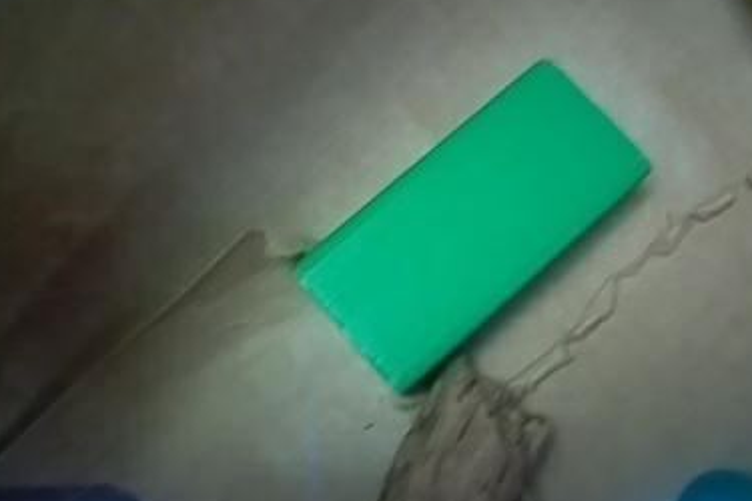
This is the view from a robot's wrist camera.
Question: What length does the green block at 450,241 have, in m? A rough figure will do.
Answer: approx. 0.06 m

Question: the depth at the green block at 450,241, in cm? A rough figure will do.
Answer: approx. 12 cm

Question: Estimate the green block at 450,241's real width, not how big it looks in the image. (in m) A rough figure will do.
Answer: approx. 0.03 m

